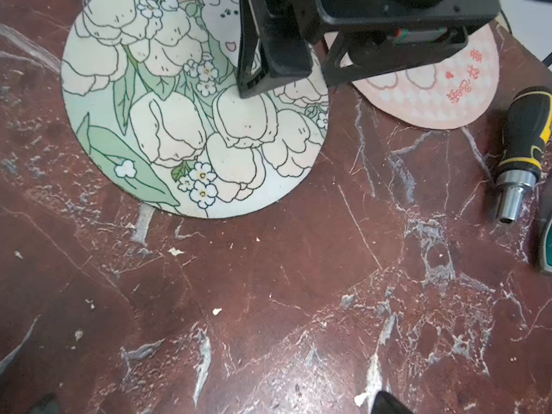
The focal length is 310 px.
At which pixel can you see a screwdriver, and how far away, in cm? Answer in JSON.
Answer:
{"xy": [524, 144], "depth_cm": 28.5}

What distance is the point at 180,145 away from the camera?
193 millimetres

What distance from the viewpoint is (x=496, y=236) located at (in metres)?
0.278

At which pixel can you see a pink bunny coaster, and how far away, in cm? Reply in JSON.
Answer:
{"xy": [447, 85], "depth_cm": 30.3}

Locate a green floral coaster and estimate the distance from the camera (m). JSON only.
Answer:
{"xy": [189, 95], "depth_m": 0.205}

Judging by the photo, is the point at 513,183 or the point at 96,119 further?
the point at 513,183

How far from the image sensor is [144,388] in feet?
0.490

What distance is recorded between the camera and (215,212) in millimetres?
190

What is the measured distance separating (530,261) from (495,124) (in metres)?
0.111

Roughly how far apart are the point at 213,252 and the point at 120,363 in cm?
7.6

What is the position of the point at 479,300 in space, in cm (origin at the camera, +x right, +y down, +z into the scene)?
(14.0, 6.4, 25.3)

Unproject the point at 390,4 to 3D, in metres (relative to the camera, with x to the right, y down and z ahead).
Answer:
(0.043, -0.074, 0.140)

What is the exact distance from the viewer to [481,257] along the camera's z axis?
0.873ft

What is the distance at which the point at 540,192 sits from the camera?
0.313m

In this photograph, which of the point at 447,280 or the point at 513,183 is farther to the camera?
the point at 513,183

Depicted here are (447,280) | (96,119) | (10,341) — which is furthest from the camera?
(447,280)

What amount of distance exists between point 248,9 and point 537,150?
24.3cm

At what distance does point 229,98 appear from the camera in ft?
0.711

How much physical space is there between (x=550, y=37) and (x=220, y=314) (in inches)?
17.91

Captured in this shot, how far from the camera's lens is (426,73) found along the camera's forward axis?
0.977ft
